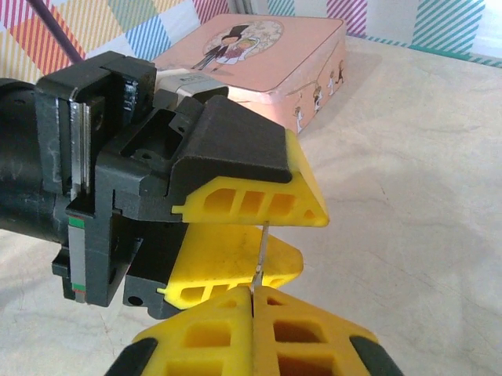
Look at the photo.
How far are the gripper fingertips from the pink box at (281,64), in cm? 33.2
